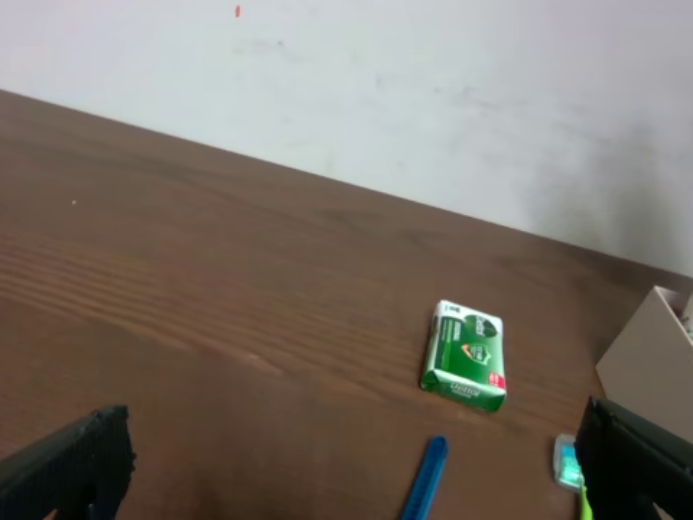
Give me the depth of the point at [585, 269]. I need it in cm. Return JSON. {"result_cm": 57.9}
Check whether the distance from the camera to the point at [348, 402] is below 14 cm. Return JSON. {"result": false}
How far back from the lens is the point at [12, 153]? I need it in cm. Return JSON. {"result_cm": 48.2}
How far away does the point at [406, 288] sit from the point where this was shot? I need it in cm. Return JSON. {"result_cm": 44.7}
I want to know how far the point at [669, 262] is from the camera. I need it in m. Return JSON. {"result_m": 0.627}
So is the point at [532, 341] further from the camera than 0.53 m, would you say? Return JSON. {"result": false}
